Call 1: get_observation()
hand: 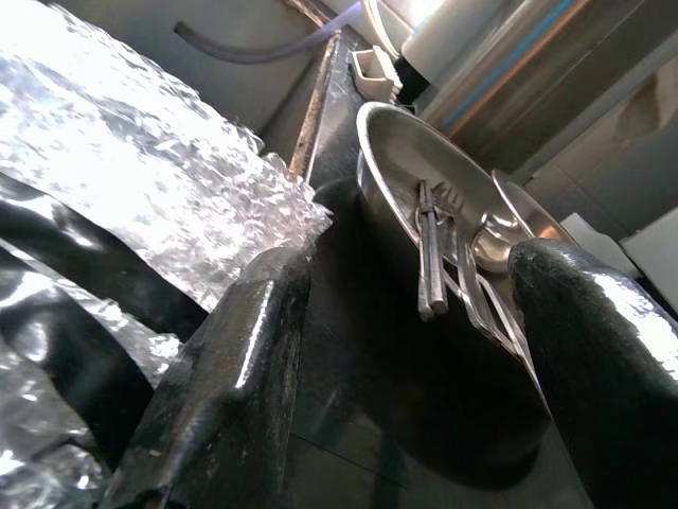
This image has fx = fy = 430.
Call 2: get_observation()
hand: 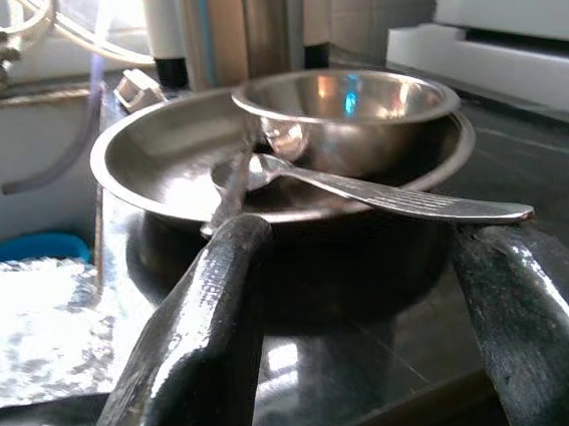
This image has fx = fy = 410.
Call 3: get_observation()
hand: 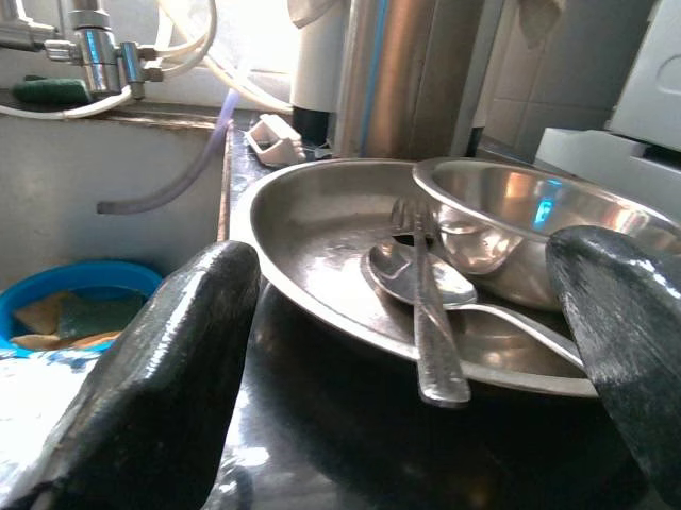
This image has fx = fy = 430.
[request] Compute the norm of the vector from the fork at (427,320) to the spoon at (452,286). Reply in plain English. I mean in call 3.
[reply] It's about 55 millimeters.
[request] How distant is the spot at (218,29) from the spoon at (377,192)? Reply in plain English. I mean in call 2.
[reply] About 257 millimeters, straight-line.
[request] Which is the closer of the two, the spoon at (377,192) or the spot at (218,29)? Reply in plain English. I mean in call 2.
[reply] The spoon at (377,192), I think.
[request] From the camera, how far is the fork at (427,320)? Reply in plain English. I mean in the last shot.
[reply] Depth: 117 millimeters.
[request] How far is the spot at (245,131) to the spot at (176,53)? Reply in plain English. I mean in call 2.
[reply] Roughly 203 millimeters.
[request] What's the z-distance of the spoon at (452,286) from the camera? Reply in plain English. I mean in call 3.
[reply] Maybe 168 millimeters.
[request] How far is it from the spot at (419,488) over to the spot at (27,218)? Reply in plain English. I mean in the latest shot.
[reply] Approximately 514 millimeters.
